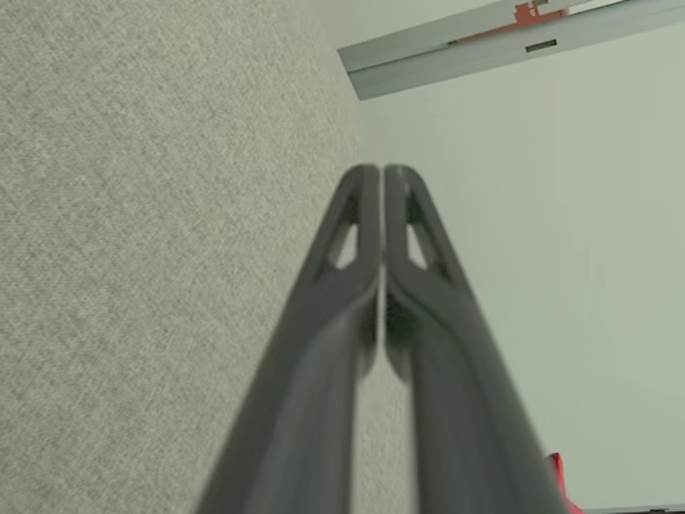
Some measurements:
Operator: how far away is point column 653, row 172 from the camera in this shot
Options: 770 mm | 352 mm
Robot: 770 mm
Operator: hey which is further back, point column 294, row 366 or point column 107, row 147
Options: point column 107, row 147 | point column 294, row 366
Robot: point column 107, row 147
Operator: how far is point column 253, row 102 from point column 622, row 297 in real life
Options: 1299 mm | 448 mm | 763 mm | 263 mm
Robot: 763 mm
